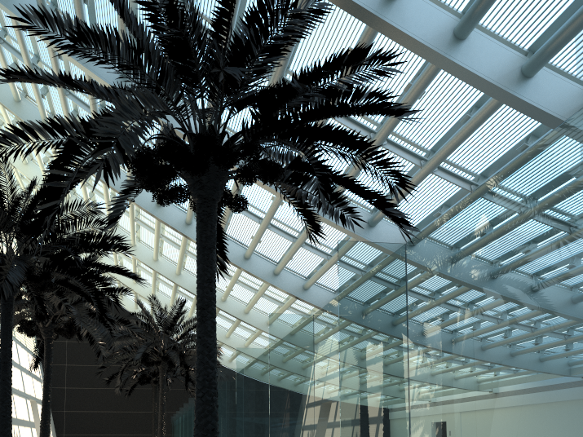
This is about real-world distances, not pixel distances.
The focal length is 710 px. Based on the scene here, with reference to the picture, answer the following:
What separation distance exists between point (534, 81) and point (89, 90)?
535 centimetres

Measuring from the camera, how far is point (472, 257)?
164 inches

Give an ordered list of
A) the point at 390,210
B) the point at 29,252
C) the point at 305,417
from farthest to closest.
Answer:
the point at 29,252
the point at 390,210
the point at 305,417

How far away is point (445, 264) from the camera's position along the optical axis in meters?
4.52

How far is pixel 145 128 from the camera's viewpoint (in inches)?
276

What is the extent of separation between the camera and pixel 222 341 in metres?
31.8

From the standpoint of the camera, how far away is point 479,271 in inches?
160

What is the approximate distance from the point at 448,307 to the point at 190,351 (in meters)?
23.2

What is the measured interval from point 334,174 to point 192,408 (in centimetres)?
1407

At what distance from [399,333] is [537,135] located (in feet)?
22.5

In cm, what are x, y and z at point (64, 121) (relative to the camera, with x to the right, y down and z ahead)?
(-262, -108, 851)

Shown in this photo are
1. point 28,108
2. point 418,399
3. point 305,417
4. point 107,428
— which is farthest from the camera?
point 107,428

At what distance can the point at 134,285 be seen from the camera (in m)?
31.8

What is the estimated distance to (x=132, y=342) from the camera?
26.1 m

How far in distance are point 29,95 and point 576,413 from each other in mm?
20205

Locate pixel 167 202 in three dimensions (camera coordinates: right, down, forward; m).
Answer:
(-1.55, -0.19, 9.08)

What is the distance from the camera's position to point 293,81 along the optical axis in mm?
8724

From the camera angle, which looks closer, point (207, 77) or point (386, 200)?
point (207, 77)

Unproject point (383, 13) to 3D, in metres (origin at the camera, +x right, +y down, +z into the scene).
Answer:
(1.09, -2.37, 9.20)

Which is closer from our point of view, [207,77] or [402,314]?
[402,314]

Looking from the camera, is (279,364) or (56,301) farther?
(56,301)

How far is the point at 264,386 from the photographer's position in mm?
10341

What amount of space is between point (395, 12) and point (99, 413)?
31568mm
